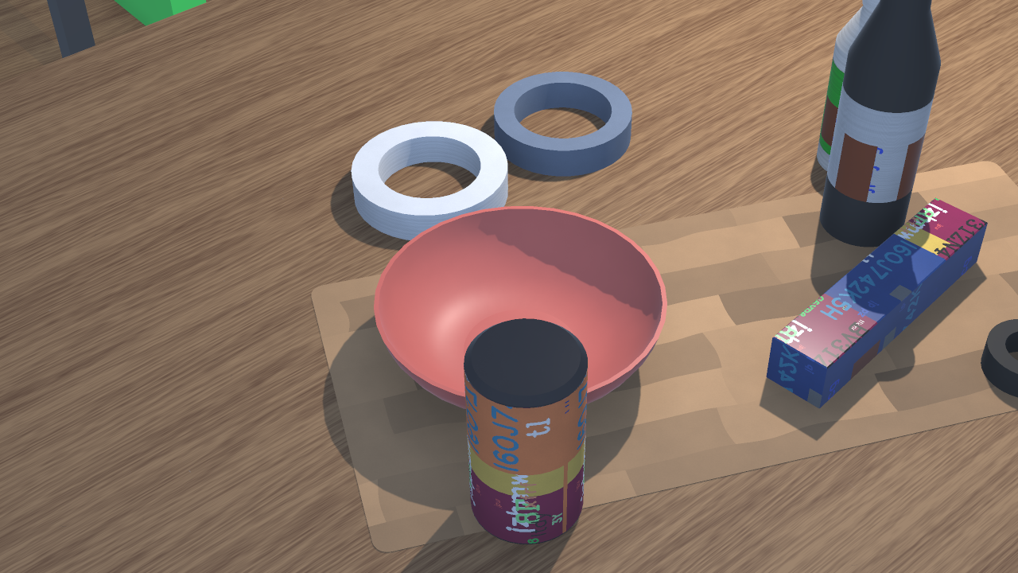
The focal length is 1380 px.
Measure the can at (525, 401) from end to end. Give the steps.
Physical span: about 13.2 cm
Edges: (525, 318), (525, 543)
Span in pixels = 543 - 318 = 225 px
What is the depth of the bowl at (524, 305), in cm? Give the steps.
Physical span: about 18.5 cm
Edges: (375, 311), (666, 300)
Span in pixels = sqrt((666 - 375)^2 + (311 - 300)^2) = 291 px
Distance = focal length * physical span / span in pixels = 1380 * 18.5 / 291 = 87.7 cm
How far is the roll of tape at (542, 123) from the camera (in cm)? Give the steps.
Physical span: about 10.5 cm
Edges: (494, 123), (631, 123)
Span in pixels = 631 - 494 = 137 px
Distance = focal length * physical span / span in pixels = 1380 * 10.5 / 137 = 105.8 cm
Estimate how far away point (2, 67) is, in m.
2.746
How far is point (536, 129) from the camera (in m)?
1.092
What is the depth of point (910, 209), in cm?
100.9
